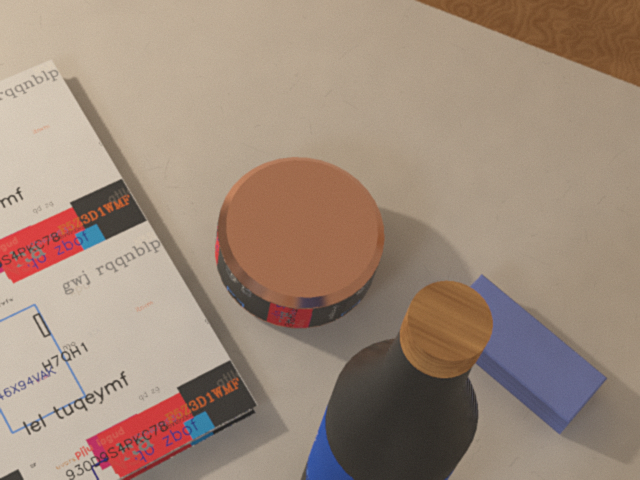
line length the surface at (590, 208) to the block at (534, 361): 0.109 meters
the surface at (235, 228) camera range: 0.725 meters
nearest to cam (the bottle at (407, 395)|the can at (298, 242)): the bottle
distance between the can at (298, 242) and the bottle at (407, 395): 0.205 meters
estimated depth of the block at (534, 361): 0.729 meters
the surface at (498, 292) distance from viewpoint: 0.743 meters
